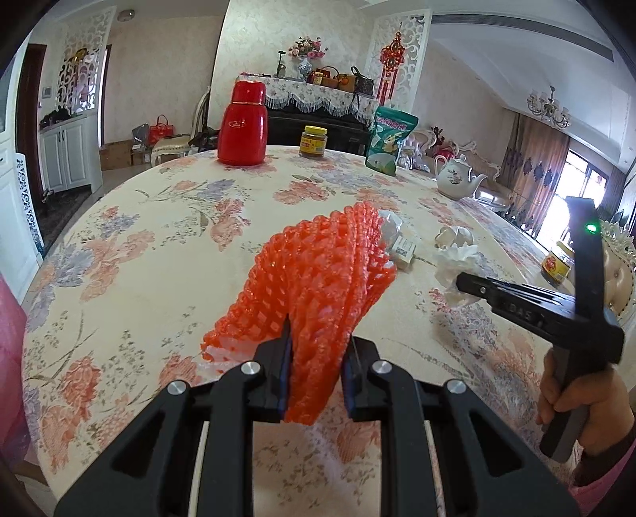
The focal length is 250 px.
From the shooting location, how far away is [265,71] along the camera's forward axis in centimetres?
197.4

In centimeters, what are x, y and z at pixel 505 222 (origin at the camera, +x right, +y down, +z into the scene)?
(74.9, -15.7, 75.9)

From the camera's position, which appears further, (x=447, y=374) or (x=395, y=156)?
(x=395, y=156)

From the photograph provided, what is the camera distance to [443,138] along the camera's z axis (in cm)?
323.1

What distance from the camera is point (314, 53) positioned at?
1.86 metres

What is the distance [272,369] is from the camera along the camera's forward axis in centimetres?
7.7

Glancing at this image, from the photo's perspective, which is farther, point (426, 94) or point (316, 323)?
point (426, 94)

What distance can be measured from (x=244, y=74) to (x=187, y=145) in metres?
0.93

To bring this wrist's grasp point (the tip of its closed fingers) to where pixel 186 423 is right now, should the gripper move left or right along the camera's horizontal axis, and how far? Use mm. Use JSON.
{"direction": "left", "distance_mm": 38}

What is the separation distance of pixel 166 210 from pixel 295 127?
7.141ft

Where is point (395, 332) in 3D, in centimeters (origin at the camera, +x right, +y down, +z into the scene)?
(7.9, 7.1, 23.2)

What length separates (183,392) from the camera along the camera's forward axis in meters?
0.06

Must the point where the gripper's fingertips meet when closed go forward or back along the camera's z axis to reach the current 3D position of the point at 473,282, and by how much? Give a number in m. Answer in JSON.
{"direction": "forward", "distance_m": 0.063}

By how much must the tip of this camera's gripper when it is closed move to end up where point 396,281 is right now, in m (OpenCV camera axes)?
(0.102, -0.010, 0.174)

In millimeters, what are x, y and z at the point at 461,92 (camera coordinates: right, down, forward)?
(2537, -2976, 2967)

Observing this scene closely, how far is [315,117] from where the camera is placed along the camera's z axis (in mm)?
2236

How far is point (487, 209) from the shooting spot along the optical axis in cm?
82.6

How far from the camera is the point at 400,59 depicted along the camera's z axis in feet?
6.03

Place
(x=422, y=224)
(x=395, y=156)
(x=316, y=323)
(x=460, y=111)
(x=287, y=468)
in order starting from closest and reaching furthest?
1. (x=316, y=323)
2. (x=287, y=468)
3. (x=422, y=224)
4. (x=395, y=156)
5. (x=460, y=111)

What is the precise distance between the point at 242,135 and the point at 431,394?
0.65 metres

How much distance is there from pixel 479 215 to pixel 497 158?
538.2cm

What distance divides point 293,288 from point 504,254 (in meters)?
0.60

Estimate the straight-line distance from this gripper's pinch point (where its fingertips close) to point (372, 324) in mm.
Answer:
122

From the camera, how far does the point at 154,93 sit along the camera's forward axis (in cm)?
238.1

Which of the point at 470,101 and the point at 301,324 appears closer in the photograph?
the point at 301,324

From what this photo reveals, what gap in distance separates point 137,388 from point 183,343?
58 millimetres

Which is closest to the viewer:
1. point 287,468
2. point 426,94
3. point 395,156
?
point 287,468
